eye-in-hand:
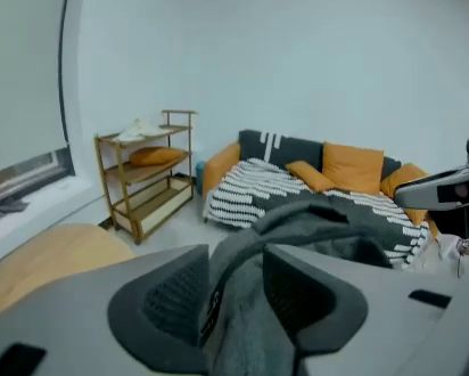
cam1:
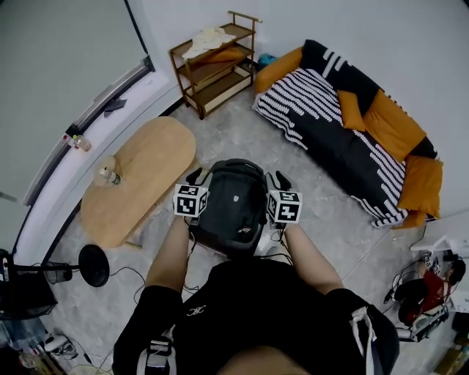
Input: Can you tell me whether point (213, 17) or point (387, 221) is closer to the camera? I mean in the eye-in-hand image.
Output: Point (387, 221).
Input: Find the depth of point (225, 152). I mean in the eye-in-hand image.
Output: Approx. 5.3 feet.
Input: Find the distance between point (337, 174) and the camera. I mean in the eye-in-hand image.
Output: Approx. 4.8 feet.
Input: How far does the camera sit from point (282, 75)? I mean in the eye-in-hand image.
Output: Approx. 5.0 feet.
